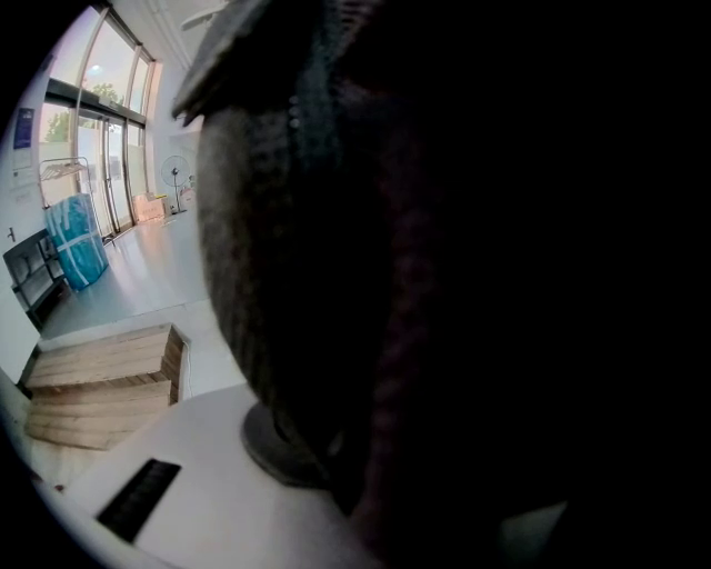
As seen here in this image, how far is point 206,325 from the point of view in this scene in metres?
0.82

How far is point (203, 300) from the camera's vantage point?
777 mm
